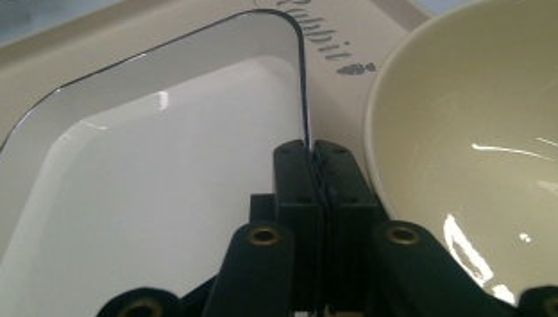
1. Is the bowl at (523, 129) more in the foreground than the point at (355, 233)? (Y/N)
N.
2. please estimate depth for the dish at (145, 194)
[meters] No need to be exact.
0.17 m.
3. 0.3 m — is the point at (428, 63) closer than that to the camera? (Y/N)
Y.
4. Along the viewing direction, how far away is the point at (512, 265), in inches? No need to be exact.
6 in.
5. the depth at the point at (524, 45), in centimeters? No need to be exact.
13 cm.
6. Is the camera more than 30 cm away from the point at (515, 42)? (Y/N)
N.
